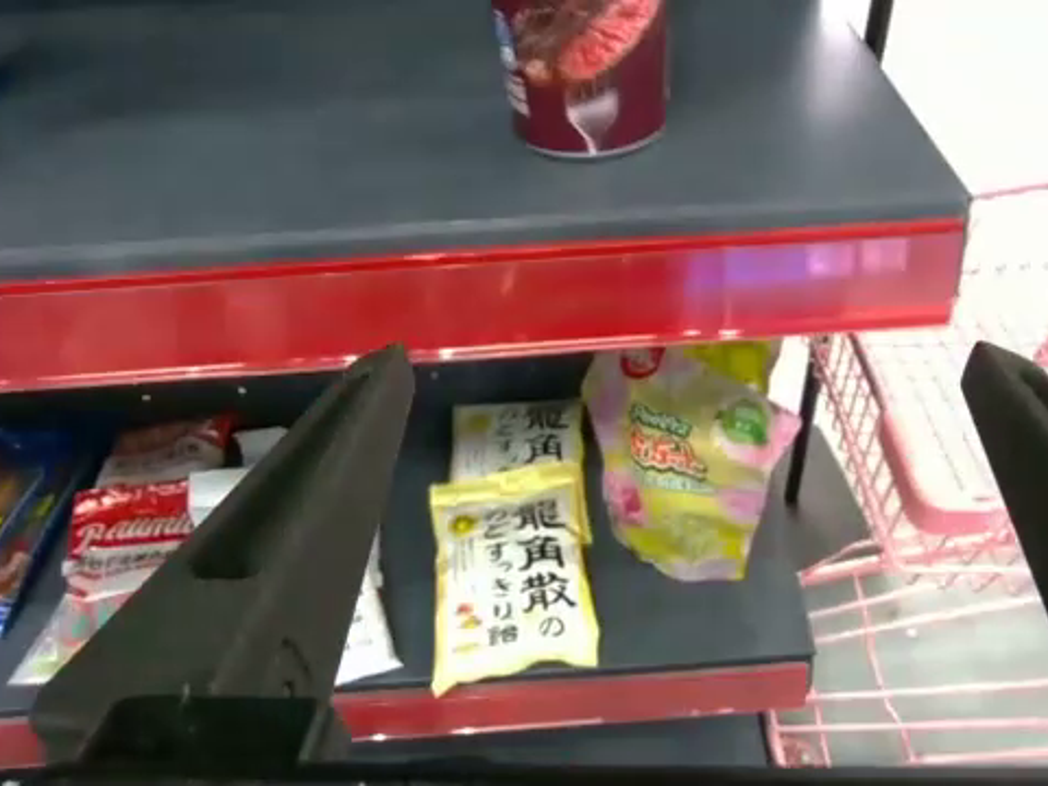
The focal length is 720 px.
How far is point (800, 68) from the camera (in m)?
0.360
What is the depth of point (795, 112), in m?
0.325
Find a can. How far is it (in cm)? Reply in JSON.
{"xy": [584, 46], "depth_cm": 26.8}
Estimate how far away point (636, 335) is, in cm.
28.7
